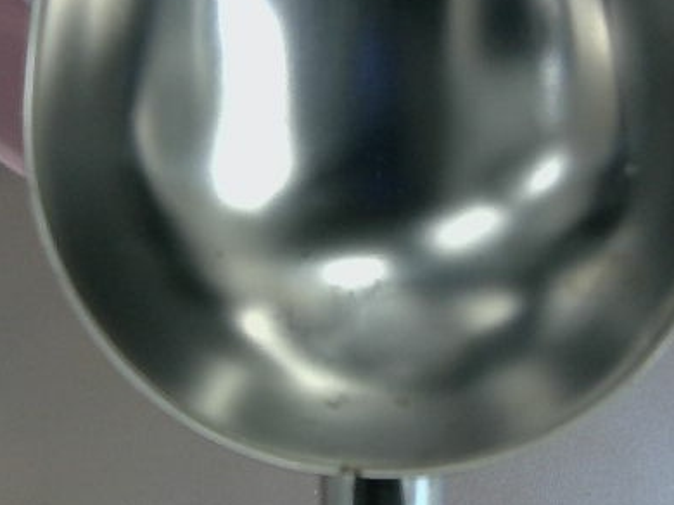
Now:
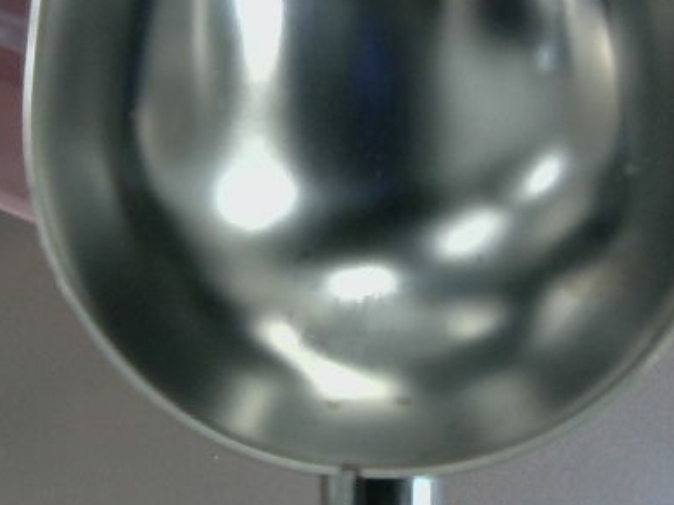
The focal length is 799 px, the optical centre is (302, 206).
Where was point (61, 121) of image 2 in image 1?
moved
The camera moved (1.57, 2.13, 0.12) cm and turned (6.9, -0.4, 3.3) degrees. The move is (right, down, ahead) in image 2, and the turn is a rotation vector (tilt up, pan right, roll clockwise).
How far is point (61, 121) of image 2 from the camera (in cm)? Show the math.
Same point in image 1: it moved, so can't triangulate
Depth: about 12.2 cm
